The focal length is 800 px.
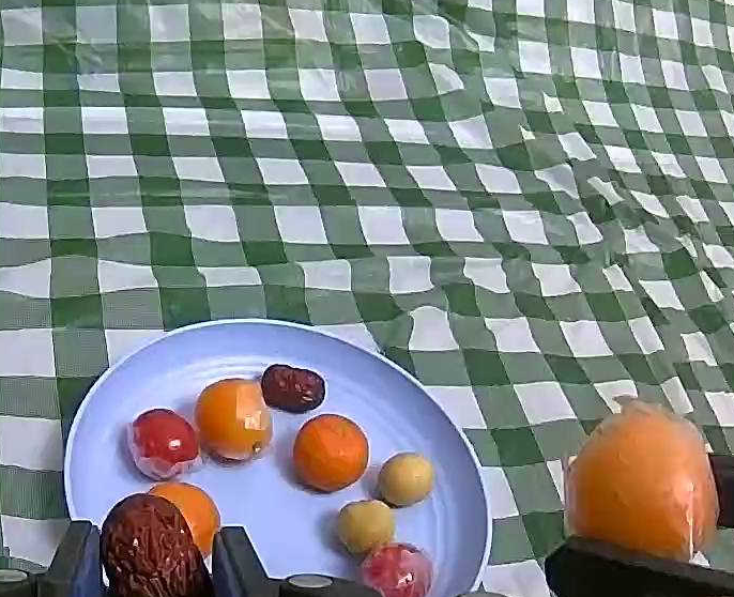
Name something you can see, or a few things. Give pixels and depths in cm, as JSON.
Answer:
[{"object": "green-and-white checked cloth", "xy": [346, 64], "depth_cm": 67.9}, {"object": "dried date", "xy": [155, 569], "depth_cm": 13.2}, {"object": "plate", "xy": [442, 449], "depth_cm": 40.3}]

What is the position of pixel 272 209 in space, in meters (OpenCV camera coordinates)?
(-0.064, -0.061, 0.541)

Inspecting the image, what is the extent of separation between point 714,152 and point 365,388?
56.3 centimetres

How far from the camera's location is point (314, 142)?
0.61m

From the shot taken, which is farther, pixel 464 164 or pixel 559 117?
pixel 559 117

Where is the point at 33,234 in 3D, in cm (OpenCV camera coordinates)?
(-20.1, -4.1, 45.3)

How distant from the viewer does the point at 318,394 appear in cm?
40.8

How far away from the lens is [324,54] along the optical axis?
0.67 meters

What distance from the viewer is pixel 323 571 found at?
13.49 inches

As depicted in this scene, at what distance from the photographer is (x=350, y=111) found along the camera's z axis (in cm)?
65.7

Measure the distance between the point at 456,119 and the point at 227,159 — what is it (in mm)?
222

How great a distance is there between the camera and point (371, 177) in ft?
1.98

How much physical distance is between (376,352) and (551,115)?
0.38 metres

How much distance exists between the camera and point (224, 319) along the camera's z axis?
41.2cm

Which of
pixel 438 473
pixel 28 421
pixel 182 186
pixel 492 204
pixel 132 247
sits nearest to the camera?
pixel 28 421

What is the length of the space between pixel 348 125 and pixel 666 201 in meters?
0.31

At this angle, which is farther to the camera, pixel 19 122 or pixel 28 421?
pixel 19 122

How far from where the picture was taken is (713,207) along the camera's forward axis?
735 mm
